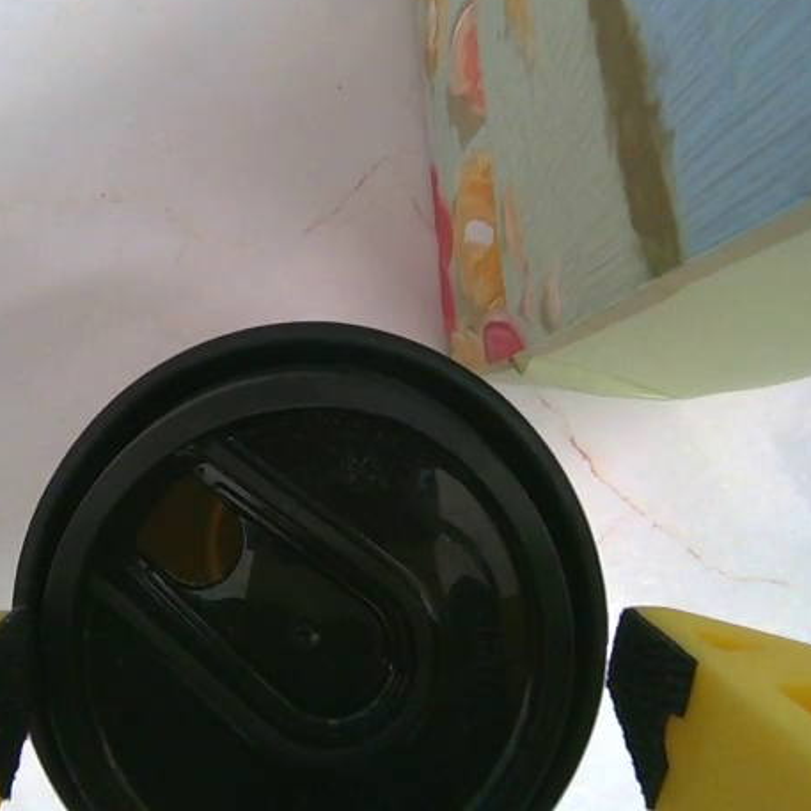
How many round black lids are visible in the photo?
One
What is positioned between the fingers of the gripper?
A cup with a black lid
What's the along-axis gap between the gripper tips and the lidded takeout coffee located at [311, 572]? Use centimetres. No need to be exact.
1
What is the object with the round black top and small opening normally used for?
Drinking beverages
